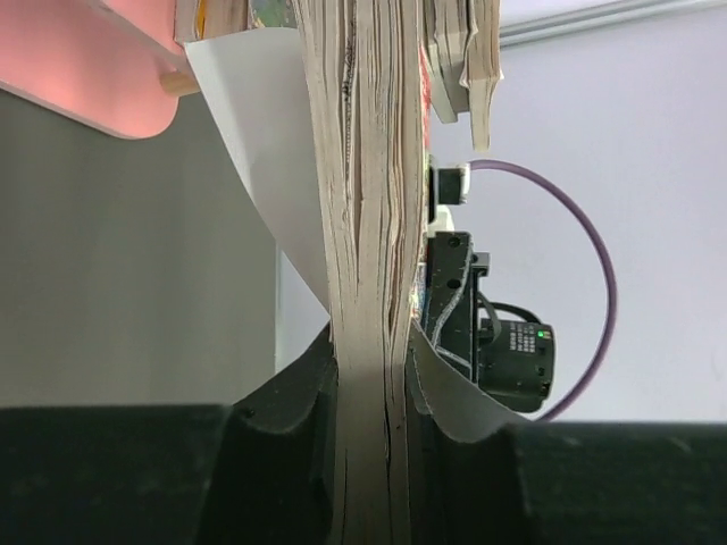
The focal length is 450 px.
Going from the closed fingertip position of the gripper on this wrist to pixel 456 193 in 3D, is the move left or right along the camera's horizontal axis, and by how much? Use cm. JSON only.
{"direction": "right", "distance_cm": 5.3}

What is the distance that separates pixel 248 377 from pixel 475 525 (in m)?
0.739

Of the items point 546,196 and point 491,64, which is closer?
point 491,64

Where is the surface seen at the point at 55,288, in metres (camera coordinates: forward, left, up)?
(0.445, 0.319, -0.016)

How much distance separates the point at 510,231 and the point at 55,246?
690 mm

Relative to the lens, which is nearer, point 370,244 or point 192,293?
point 370,244

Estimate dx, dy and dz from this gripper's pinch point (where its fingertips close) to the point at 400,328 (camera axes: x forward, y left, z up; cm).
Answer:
(-4.6, -0.6, 0.6)

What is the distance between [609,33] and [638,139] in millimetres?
206

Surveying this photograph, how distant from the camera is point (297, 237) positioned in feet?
0.481

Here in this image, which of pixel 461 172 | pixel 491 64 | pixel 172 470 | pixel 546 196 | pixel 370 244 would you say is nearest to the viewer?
pixel 172 470

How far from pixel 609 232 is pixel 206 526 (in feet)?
2.768

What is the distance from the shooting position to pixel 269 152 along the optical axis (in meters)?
0.147

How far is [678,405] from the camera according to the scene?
0.699m

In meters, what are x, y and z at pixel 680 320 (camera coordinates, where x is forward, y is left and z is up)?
(0.712, -0.506, -0.077)

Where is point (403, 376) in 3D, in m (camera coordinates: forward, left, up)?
(0.104, -0.008, -0.024)

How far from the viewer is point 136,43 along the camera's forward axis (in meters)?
0.527

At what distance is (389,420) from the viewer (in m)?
0.102

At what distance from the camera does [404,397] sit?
0.337 feet

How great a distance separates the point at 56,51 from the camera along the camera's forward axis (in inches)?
17.15

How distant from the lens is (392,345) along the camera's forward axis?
0.103 meters

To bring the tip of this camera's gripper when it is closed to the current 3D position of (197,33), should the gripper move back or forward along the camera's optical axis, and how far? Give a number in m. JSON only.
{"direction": "forward", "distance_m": 0.204}

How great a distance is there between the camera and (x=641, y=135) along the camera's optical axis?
76.0 centimetres

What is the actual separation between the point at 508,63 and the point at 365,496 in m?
0.914

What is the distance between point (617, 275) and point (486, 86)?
21.32 inches

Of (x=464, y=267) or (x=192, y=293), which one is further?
(x=192, y=293)

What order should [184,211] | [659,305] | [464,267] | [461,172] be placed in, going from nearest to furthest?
[464,267]
[461,172]
[184,211]
[659,305]

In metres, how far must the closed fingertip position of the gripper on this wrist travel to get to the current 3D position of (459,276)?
0.109
